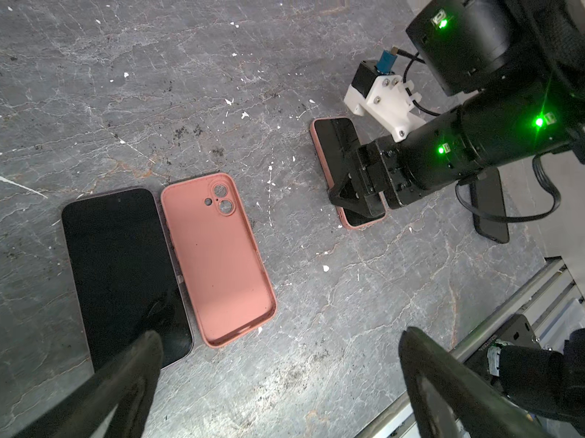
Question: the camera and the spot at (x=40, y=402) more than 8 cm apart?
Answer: yep

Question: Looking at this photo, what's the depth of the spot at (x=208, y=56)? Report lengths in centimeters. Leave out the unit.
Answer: 30.4

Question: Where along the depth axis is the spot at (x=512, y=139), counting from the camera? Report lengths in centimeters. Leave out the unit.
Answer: 17.8

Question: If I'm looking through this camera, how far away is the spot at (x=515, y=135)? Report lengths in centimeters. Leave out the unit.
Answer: 17.5

